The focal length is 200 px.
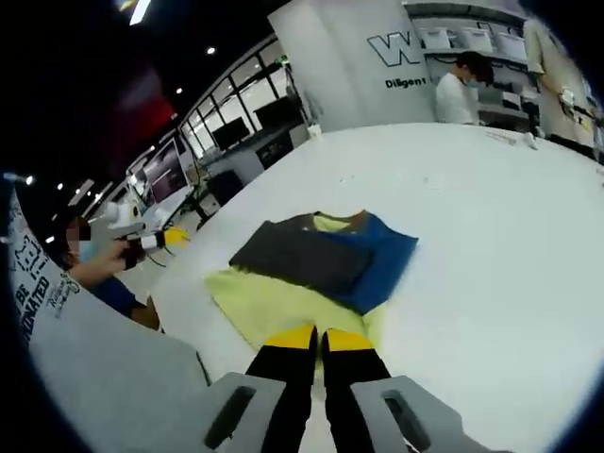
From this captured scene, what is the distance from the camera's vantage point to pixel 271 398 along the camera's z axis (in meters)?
0.049

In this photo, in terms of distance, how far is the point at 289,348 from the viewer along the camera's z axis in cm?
8.7

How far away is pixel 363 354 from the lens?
0.258 ft

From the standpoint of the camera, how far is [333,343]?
0.294 feet

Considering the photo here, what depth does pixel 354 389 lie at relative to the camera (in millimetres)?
52
